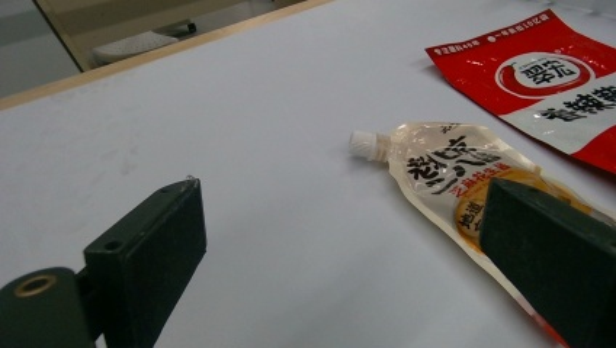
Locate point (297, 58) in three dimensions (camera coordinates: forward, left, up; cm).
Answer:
(34.9, 1.1, 12.7)

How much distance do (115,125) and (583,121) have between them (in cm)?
37.9

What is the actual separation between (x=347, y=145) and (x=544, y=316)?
0.584ft

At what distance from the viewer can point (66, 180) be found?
0.795ft

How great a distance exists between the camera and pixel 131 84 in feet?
1.117

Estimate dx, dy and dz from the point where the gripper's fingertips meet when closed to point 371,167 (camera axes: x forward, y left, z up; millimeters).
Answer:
(112, -35, 11)

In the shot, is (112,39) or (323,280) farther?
(112,39)

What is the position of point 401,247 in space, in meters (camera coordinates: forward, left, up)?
(0.179, -0.054, -0.042)

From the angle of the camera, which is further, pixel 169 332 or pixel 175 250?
pixel 169 332

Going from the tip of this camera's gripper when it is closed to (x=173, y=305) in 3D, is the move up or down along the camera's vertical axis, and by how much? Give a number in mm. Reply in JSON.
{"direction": "down", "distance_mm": 26}

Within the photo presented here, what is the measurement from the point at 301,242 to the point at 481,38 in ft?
0.939

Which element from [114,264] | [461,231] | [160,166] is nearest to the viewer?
[114,264]

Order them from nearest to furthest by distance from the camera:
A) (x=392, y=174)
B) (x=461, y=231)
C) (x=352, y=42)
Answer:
(x=461, y=231) < (x=392, y=174) < (x=352, y=42)

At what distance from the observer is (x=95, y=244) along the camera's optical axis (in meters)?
0.061

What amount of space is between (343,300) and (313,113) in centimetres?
16.4

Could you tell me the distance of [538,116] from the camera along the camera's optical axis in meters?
0.238

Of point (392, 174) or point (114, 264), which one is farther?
point (392, 174)

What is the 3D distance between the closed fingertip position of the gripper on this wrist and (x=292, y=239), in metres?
0.085

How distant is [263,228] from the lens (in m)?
0.196

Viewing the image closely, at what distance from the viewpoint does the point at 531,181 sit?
7.17 inches

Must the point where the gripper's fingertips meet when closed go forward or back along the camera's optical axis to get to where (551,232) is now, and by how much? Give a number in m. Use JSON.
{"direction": "back", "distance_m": 0.042}

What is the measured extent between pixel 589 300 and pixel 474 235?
11.1 cm

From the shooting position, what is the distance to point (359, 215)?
0.643 feet

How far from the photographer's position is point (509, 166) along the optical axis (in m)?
0.197

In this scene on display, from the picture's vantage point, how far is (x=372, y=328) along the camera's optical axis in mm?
150

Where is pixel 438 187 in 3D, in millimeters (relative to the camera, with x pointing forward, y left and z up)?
(195, -81, -9)

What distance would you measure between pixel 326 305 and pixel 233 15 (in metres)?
2.241
